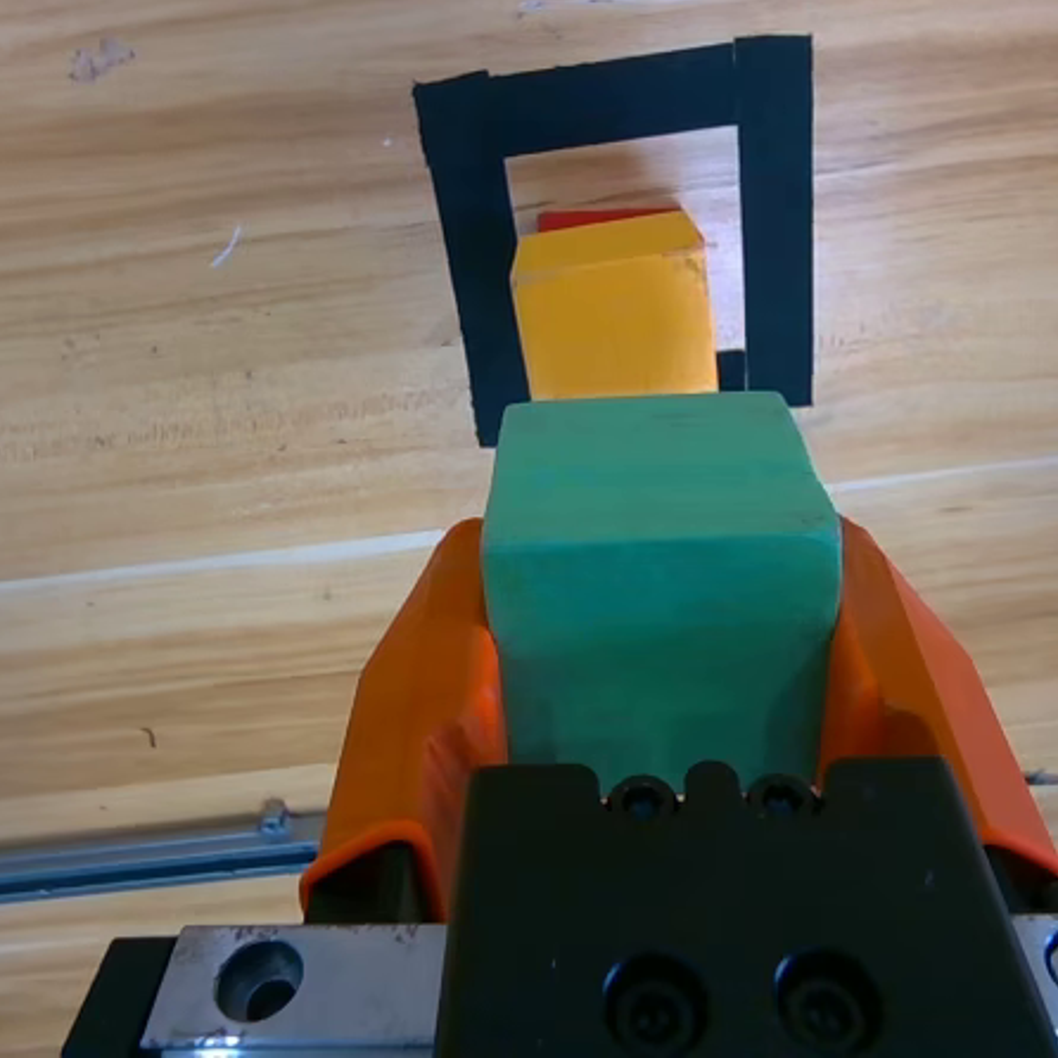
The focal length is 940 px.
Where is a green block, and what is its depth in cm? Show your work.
Pixel: (665, 530)
Edge pixels: (487, 600), (840, 584)
Size in pixels = sqrt((840 - 487)**2 + (600 - 584)**2) = 353 px
Actual size ~ 4.2 cm
Distance = focal length * actual size / size in pixels = 940 * 4.2 / 353 = 11.2 cm
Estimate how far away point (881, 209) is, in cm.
25.6
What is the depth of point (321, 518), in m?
0.294
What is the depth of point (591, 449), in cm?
12.6
